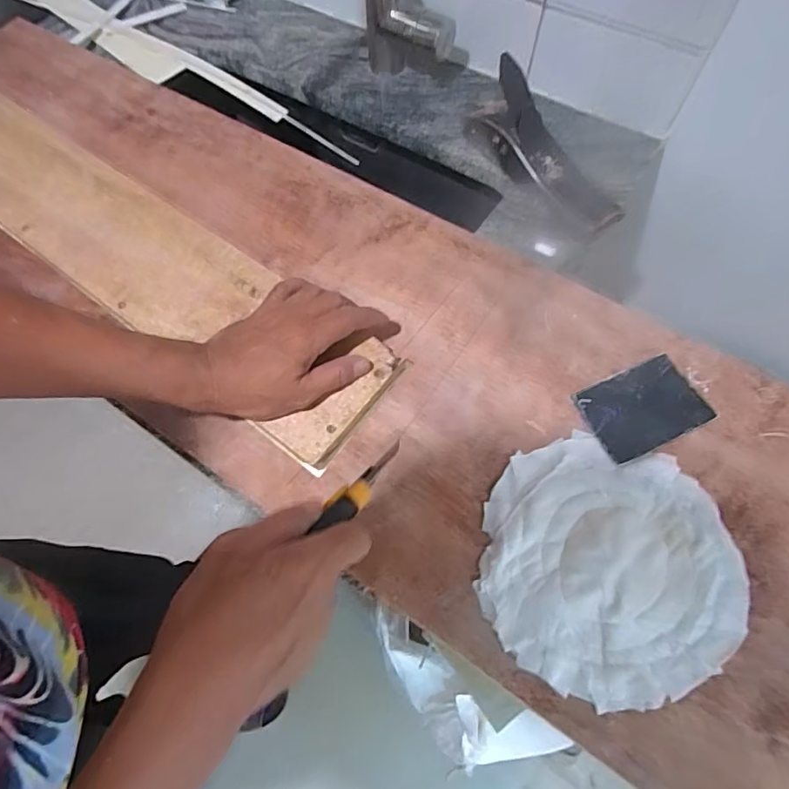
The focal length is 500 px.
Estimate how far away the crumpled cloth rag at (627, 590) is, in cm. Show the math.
Opposite edges: (595, 438), (595, 712)
Physical span parallel to the image plane ≈ 19.4 cm
Span in pixels = 712 − 438 = 274 px
Distance = focal length × physical span / span in pixels = 500 × 19.4 / 274 = 35.4 cm
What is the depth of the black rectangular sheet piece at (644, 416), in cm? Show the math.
Opposite edges: (592, 433), (690, 383)
Physical span parallel to the image plane ≈ 9.1 cm
Span in pixels = √((690 − 592)² + (433 − 383)²) = 110 px
Distance = focal length × physical span / span in pixels = 500 × 9.1 / 110 = 41.4 cm
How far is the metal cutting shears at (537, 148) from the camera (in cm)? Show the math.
Opposite edges: (500, 55), (619, 220)
Physical span parallel to the image plane ≈ 21.9 cm
Span in pixels = √((619 − 500)² + (220 − 55)²) = 203 px
Distance = focal length × physical span / span in pixels = 500 × 21.9 / 203 = 53.9 cm
